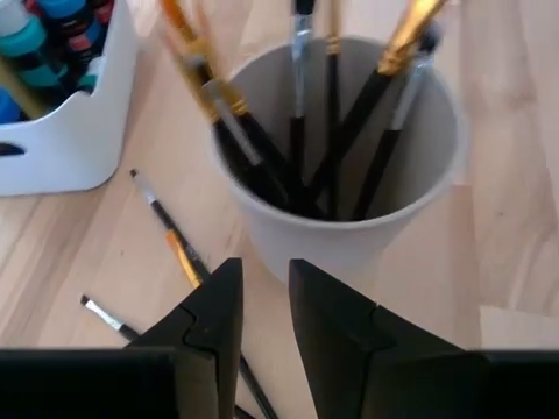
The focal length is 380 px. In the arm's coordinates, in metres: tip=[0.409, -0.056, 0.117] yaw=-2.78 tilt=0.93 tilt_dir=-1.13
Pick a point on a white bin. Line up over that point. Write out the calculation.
White bin: at (32, 163)
Where the gripper would land: (274, 363)
Error right in the image ≈ -0.150 m
Error up in the image ≈ 0.120 m
Image right, in the arm's axes = (cos(yaw), sin(yaw)) = (cos(-2.78), sin(-2.78)) = (-0.935, -0.354)
Image up, in the arm's axes = (-sin(yaw), cos(yaw)) = (0.354, -0.935)
Move = error right · image right + error up · image up = -0.150 · (-0.935, -0.354) + 0.120 · (0.354, -0.935) = (0.183, -0.059) m
Target = tip + move = (0.409, -0.056) + (0.183, -0.059) = (0.592, -0.115) m
Length of the move = √(0.183² + (-0.059)²) = 0.192 m
Lined up before the move (within 0.02 m)? 0.192 ≥ 0.02, so no
